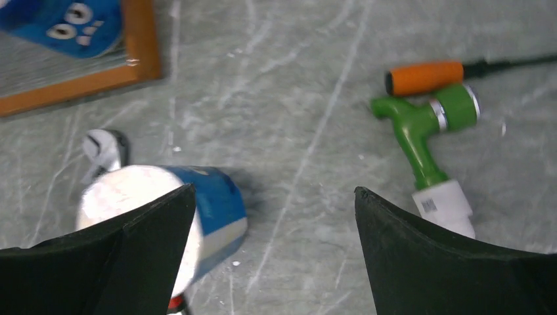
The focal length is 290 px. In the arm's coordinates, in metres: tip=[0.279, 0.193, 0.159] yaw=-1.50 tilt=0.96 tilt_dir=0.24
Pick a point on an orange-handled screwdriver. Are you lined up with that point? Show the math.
Orange-handled screwdriver: pixel (416, 79)
Spot straight below the gripper: (312, 184)
Error right in the picture ≈ 0.097 m
Error up in the picture ≈ 0.095 m
Picture right, in the arm's axes = (cos(yaw), sin(yaw)) = (cos(-1.50), sin(-1.50)) = (0.071, -0.997)
Picture up, in the arm's axes = (-sin(yaw), cos(yaw)) = (0.997, 0.071)
Move = error right * picture right + error up * picture up = 0.097 * (0.071, -0.997) + 0.095 * (0.997, 0.071) = (0.102, -0.090) m
Target = tip + move = (0.279, 0.193) + (0.102, -0.090) = (0.381, 0.103) m
Length of the move = sqrt(0.102^2 + (-0.090)^2) = 0.136 m
Lined up (within 0.02 m)? 0.136 >= 0.02, so no
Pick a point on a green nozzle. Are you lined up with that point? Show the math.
Green nozzle: pixel (449, 114)
Spot straight below the gripper: (312, 184)
Error right in the picture ≈ 0.121 m
Error up in the picture ≈ 0.061 m
Picture right, in the arm's axes = (cos(yaw), sin(yaw)) = (cos(-1.50), sin(-1.50)) = (0.071, -0.997)
Picture up, in the arm's axes = (-sin(yaw), cos(yaw)) = (0.997, 0.071)
Move = error right * picture right + error up * picture up = 0.121 * (0.071, -0.997) + 0.061 * (0.997, 0.071) = (0.069, -0.116) m
Target = tip + move = (0.279, 0.193) + (0.069, -0.116) = (0.348, 0.077) m
Length of the move = sqrt(0.069^2 + (-0.116)^2) = 0.135 m
Lined up (within 0.02 m)? 0.135 >= 0.02, so no
